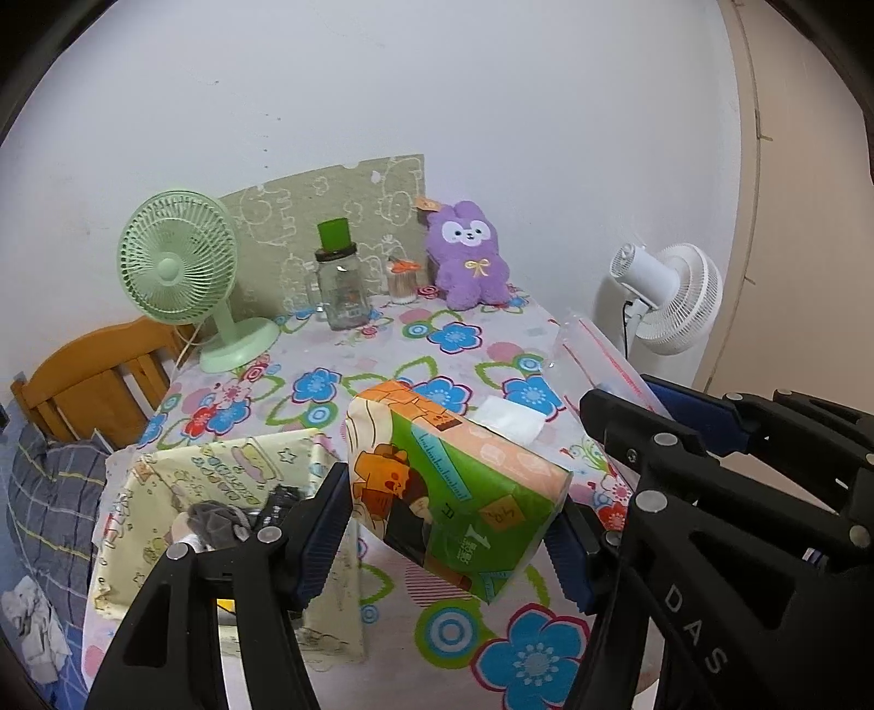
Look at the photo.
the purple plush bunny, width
I'd put it at 11.6cm.

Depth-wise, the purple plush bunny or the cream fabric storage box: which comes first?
The cream fabric storage box is closer.

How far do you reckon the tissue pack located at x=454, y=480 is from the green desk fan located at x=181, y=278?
Estimated: 49.0cm.

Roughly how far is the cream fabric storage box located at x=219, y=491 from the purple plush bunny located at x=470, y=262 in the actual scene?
51.2cm

